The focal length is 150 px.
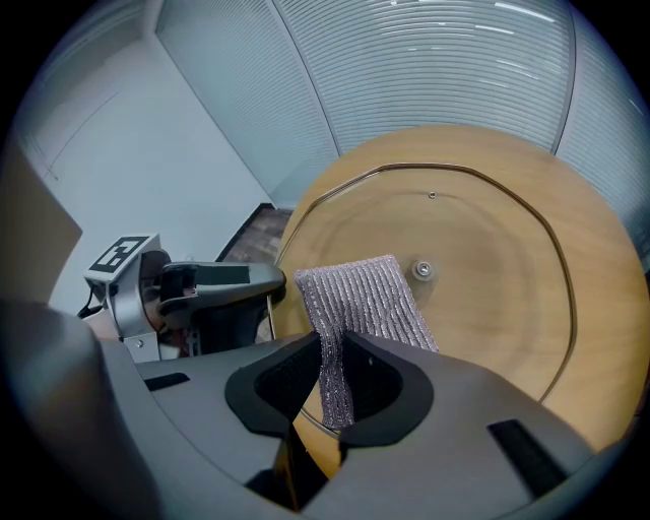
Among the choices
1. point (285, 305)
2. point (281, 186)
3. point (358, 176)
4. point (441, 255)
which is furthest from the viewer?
point (281, 186)

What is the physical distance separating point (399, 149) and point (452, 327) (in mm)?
428

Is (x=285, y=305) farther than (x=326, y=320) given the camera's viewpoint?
Yes

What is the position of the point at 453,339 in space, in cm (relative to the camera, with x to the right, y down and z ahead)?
(12.3, 8.2, 12.0)

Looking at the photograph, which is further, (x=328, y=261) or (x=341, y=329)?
(x=328, y=261)

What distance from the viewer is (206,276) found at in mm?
95

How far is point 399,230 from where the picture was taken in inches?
8.33

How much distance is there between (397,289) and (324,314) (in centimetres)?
6.1

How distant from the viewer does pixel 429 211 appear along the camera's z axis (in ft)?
0.690

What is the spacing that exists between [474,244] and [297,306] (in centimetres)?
25.4

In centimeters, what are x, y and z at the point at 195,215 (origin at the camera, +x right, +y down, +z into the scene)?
(-138.5, -43.4, 123.1)

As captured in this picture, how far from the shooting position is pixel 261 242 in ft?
5.013

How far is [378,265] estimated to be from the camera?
0.124m

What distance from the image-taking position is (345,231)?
244 millimetres

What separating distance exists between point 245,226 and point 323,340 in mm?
1975

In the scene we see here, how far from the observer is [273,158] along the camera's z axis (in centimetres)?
108.7

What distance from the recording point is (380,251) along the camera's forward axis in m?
0.204

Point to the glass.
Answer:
(497, 265)
